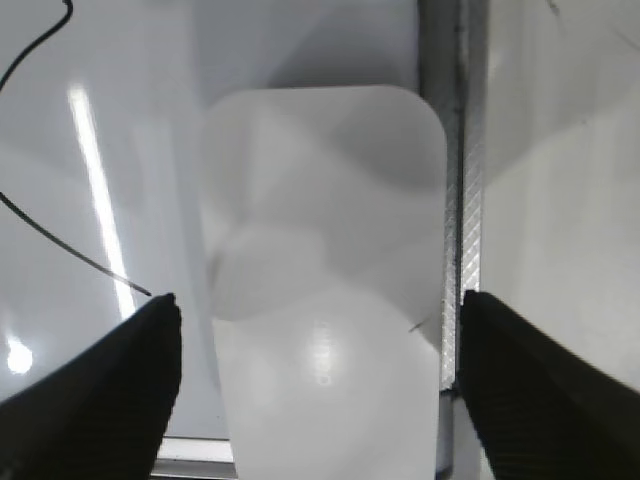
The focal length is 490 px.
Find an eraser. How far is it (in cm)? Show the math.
Pixel: (325, 281)
Endpoints: (212, 283), (440, 283)
Size in the image = 440 - 212 = 228 px
Actual size ≈ 5.8 cm
Depth = focal length × actual size / size in the image = 490 × 5.8 / 228 = 12.5 cm
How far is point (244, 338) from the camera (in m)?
0.132
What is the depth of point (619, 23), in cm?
13.1
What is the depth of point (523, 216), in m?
0.153
